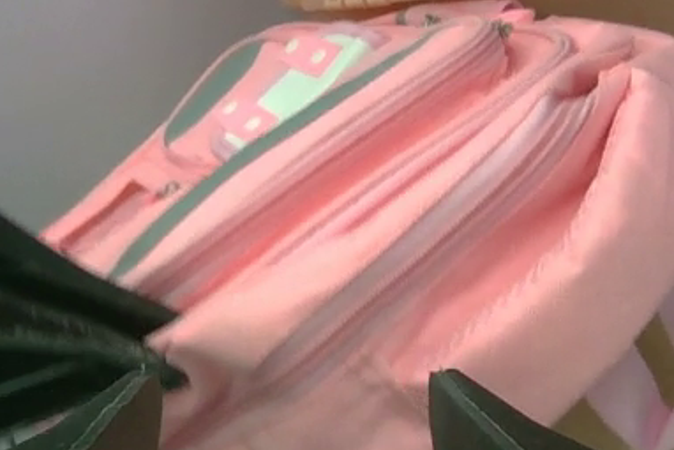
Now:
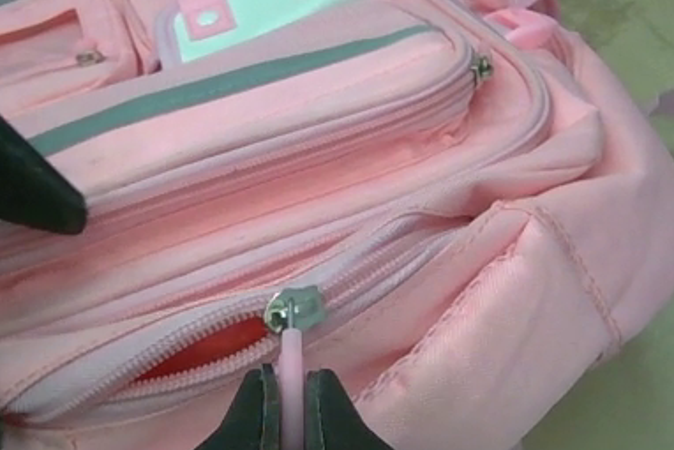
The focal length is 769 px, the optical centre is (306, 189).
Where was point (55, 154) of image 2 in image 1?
out of view
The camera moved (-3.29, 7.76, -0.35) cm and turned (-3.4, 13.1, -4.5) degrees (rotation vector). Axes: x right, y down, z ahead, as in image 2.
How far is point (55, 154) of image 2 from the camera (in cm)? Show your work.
Same point in image 1: out of view, so can't triangulate
Depth by eye ≈ 24.8 cm
